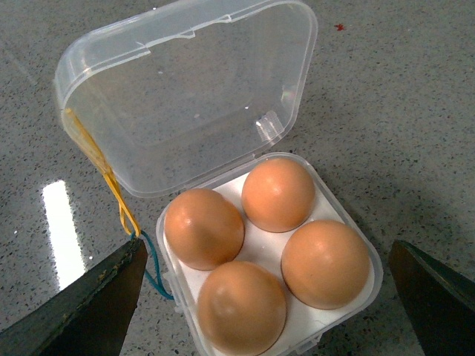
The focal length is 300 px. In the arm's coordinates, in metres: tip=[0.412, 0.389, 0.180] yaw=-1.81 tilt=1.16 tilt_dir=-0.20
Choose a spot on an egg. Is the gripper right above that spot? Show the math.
Egg: pixel (325, 263)
Where the gripper would land: (263, 280)
Gap right in the image: about 0.027 m
Gap up in the image: about 0.007 m
Image right, in the arm's axes = (cos(yaw), sin(yaw)) = (cos(-1.81), sin(-1.81)) = (-0.237, -0.972)
Image up, in the arm's axes = (-sin(yaw), cos(yaw)) = (0.972, -0.237)
Move = gap right * image right + gap up * image up = 0.027 * (-0.237, -0.972) + 0.007 * (0.972, -0.237) = (0.000, -0.028) m
Target = tip + move = (0.412, 0.389) + (0.000, -0.028) = (0.412, 0.361) m
Distance to move = sqrt(0.000^2 + (-0.028)^2) = 0.028 m
Lined up (within 0.02 m)? 0.028 >= 0.02, so no
